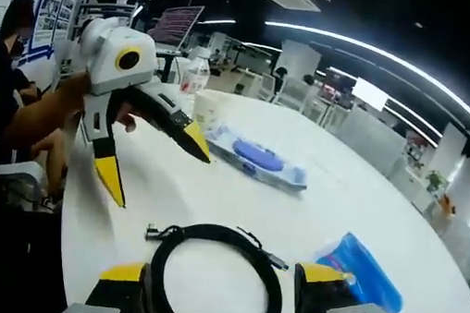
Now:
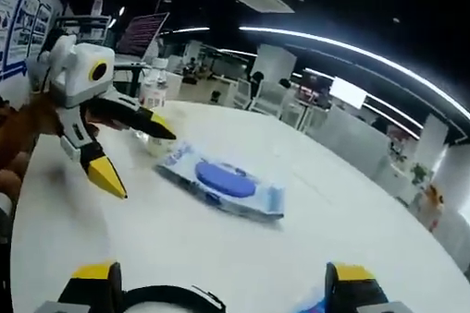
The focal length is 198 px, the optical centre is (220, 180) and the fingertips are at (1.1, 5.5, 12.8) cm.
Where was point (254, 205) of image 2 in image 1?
[282, 177]
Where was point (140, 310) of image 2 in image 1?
[183, 247]
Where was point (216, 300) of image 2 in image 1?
[254, 239]
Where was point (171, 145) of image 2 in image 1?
[212, 123]
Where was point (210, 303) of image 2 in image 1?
[248, 241]
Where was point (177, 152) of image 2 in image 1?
[217, 130]
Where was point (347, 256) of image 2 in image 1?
[359, 233]
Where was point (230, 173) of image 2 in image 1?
[262, 152]
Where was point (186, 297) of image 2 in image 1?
[227, 234]
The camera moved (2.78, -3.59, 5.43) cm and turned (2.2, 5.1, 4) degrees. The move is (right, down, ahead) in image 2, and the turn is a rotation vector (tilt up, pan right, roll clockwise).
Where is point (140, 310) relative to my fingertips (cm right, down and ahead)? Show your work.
Match in image 1: (183, 247)
Lens distortion: too large to triangulate
Estimated depth ≈ 13.3 cm
Right of the camera ≈ -6.9 cm
Down from the camera ≈ 11.2 cm
Offset = (right, down, depth) - fingertips = (-6.9, 11.2, 13.3) - (1.1, 5.5, 12.8) = (-8.0, 5.7, 0.5) cm
Between the fingers? no
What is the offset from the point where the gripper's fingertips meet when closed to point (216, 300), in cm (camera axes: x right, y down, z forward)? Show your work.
Match in image 1: (254, 239)
Lens distortion: too large to triangulate
Estimated depth ≈ 15.1 cm
Right of the camera ≈ -0.3 cm
Down from the camera ≈ 10.6 cm
Offset = (right, down, depth) - fingertips = (-0.3, 10.6, 15.1) - (1.1, 5.5, 12.8) = (-1.4, 5.1, 2.3) cm
Between the fingers? no
